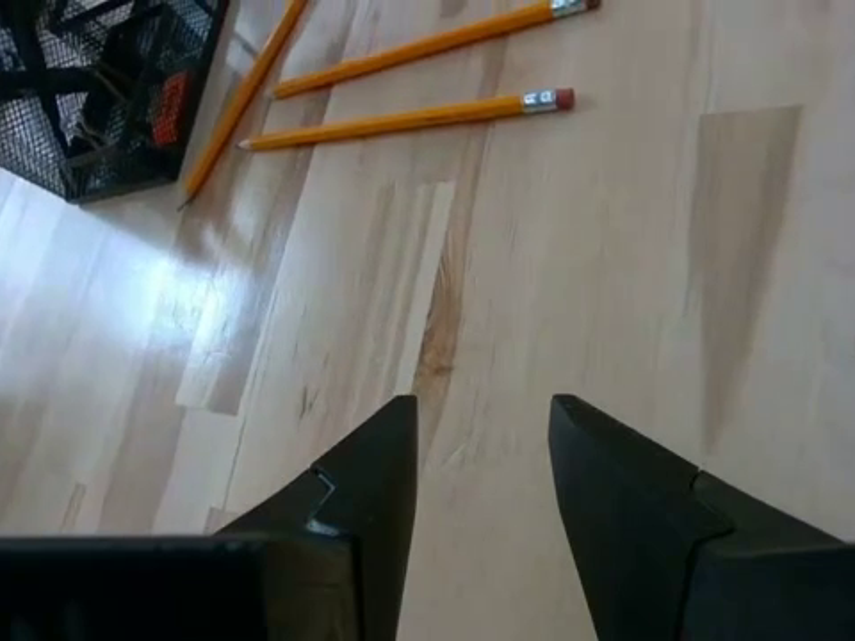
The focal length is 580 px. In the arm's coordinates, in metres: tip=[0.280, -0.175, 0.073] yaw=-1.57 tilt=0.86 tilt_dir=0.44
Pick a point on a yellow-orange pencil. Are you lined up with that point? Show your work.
Yellow-orange pencil: pixel (246, 91)
Spot straight below the gripper: (599, 485)
Offset right in the picture ≈ -0.175 m
Offset up in the picture ≈ 0.232 m
Picture right, in the arm's axes = (cos(yaw), sin(yaw)) = (cos(-1.57), sin(-1.57)) = (0.001, -1.000)
Picture up, in the arm's axes = (-sin(yaw), cos(yaw)) = (1.000, 0.001)
Move = offset right × picture right + offset up × picture up = -0.175 × (0.001, -1.000) + 0.232 × (1.000, 0.001) = (0.232, 0.175) m
New position = tip + move = (0.280, -0.175) + (0.232, 0.175) = (0.512, 0.000) m
Length of the move = √(0.232² + 0.175²) = 0.291 m
Lined up (within 0.02 m)? 0.291 ≥ 0.02, so no
